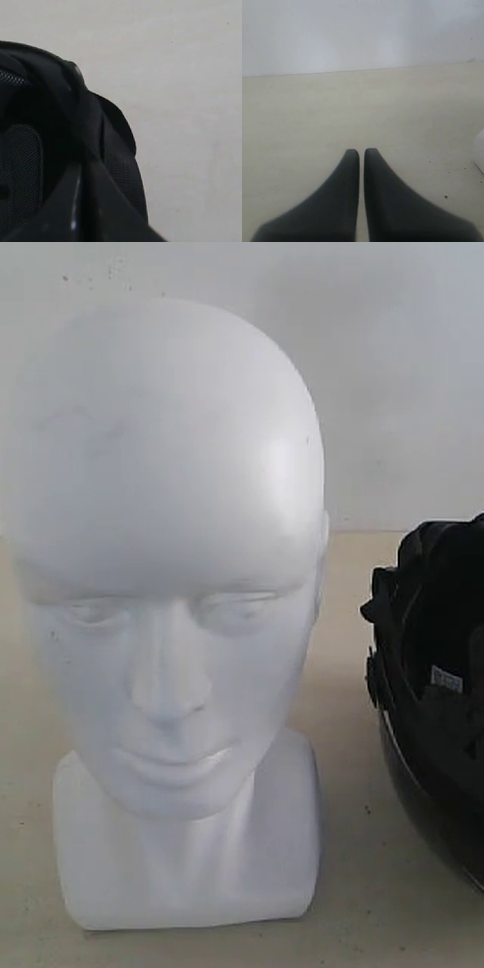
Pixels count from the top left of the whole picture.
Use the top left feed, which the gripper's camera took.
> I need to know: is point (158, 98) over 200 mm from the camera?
yes
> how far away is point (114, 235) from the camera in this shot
75 mm
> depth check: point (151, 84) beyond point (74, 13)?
no
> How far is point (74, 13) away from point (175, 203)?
263 mm
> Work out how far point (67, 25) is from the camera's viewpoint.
411 mm
